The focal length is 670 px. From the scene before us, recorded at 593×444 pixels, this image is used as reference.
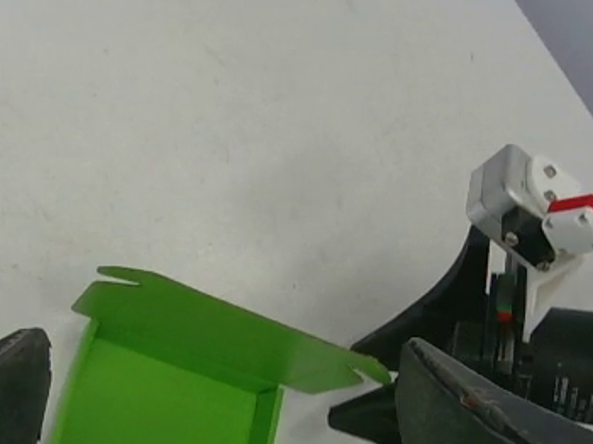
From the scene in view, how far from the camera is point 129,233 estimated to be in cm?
43.1

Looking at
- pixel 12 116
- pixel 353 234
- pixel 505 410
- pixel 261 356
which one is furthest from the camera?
pixel 353 234

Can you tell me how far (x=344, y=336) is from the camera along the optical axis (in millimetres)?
488

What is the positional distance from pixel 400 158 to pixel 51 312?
32.6cm

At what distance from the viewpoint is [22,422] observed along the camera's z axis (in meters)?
0.127

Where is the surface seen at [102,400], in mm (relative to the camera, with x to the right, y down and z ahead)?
(-115, 106, 380)

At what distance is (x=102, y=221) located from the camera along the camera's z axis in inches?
16.74

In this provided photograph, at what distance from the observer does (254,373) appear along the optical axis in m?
0.410

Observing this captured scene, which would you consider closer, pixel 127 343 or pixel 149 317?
pixel 149 317

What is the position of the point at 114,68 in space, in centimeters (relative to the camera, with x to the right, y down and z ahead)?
(-13.0, -10.9, 47.3)

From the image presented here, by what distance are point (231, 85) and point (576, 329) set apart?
1.029ft

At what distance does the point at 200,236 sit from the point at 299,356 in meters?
0.141

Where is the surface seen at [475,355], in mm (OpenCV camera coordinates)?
(82, 61, 310)

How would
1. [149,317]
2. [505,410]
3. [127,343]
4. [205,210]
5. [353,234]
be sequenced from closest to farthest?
[505,410] → [149,317] → [127,343] → [205,210] → [353,234]

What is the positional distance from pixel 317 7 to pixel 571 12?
36.4cm

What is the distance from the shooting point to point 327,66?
1.911 ft

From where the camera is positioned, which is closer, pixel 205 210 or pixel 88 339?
pixel 88 339

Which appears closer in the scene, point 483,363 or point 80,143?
point 483,363

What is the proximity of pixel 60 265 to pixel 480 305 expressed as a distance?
24.6 cm

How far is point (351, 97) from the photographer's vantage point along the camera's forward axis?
0.583m

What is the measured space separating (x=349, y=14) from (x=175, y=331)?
37.8 centimetres

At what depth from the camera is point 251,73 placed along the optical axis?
1.758 feet

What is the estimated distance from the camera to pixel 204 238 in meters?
0.459
